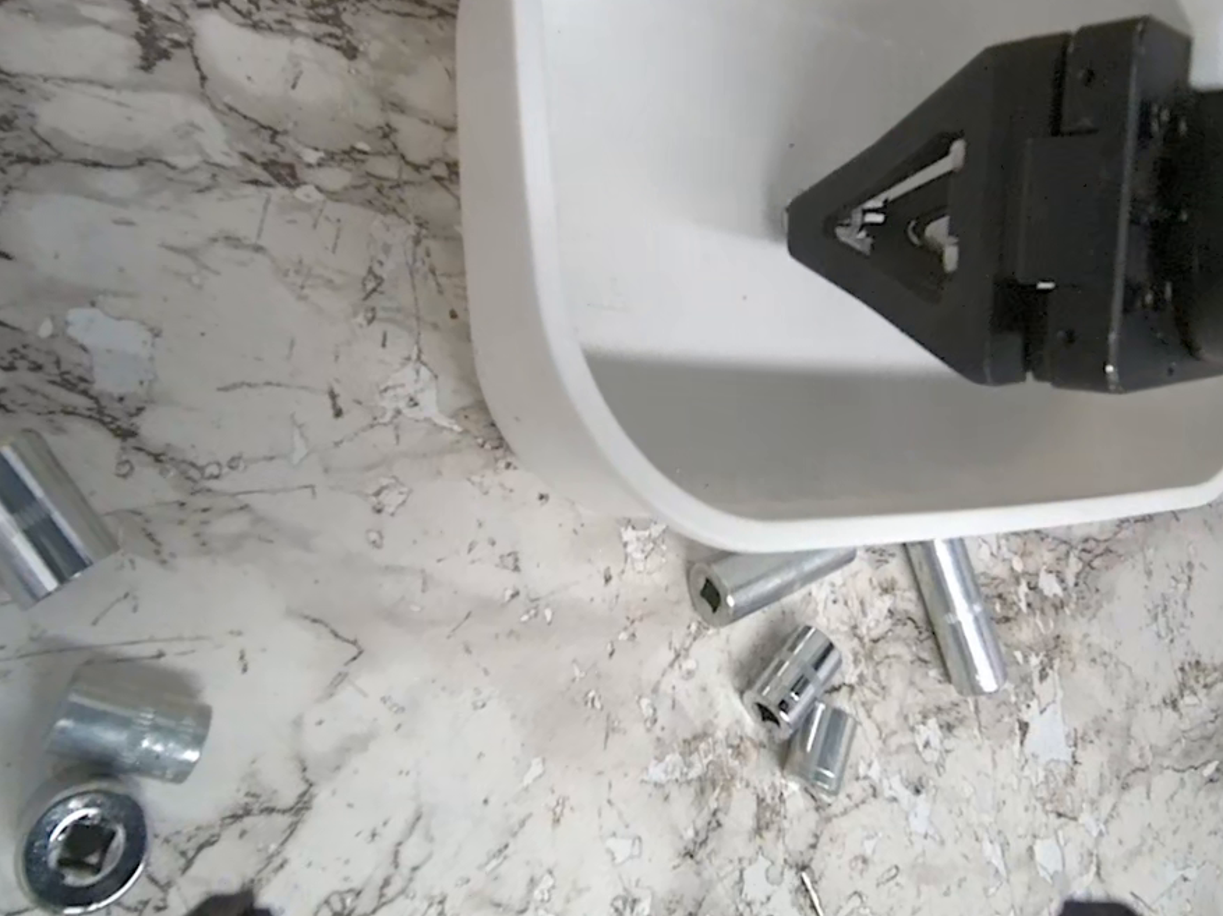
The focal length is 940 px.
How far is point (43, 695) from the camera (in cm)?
17.1
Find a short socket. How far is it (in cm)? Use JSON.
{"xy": [801, 669], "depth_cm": 24.8}
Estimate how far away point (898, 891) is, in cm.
27.3
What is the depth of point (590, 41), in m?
0.250
